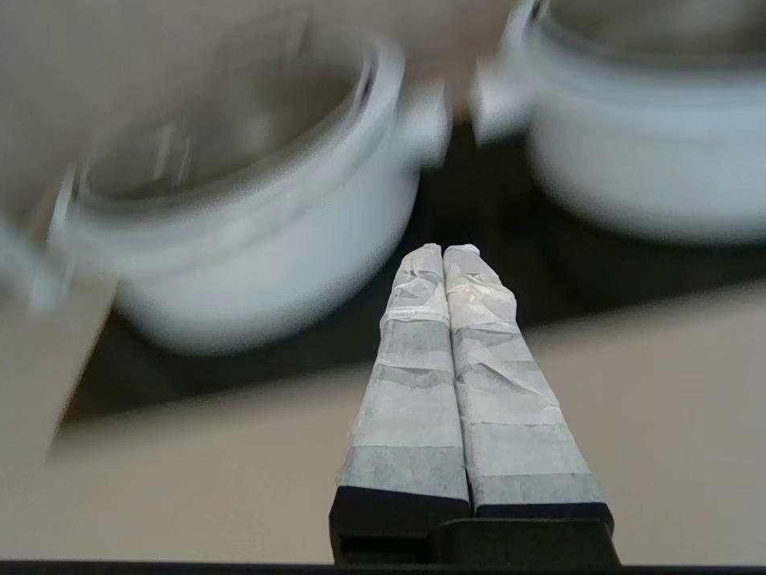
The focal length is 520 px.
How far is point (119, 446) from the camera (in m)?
0.417
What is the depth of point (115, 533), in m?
0.364
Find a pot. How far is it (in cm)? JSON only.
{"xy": [240, 208], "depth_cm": 36.2}
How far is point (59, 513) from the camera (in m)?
0.389
